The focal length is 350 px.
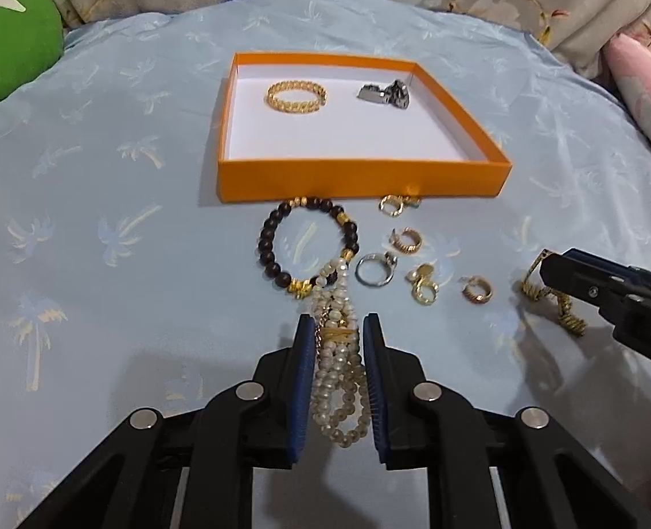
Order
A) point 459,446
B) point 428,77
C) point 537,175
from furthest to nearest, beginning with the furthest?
1. point 428,77
2. point 537,175
3. point 459,446

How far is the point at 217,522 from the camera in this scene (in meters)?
0.042

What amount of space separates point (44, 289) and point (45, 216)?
6.6 cm

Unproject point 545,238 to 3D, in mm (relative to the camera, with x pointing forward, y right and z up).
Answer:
(228, 165, 16)

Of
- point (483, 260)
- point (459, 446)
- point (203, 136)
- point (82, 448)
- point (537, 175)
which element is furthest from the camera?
point (537, 175)

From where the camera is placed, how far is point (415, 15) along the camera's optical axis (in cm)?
45.1

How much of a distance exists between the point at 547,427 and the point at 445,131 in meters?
0.303

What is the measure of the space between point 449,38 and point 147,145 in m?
0.467

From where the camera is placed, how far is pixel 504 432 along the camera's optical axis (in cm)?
6.6

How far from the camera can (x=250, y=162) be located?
19.2 centimetres

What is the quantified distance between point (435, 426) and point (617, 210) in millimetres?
355

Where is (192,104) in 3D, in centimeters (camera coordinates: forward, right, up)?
(29.1, -12.7, 14.8)

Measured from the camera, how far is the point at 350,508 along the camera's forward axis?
11.7cm

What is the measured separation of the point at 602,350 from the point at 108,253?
309 millimetres

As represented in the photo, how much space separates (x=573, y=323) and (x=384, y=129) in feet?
0.726

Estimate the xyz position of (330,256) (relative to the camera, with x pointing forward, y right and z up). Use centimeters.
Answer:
(19.7, 0.3, 0.5)

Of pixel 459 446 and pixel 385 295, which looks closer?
pixel 459 446

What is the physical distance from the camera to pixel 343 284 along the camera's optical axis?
151mm

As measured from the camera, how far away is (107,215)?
0.196 m

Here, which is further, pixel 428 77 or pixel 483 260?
pixel 428 77

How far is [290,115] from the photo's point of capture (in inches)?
11.44

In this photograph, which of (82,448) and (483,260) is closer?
(82,448)

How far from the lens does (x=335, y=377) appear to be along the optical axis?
118 mm
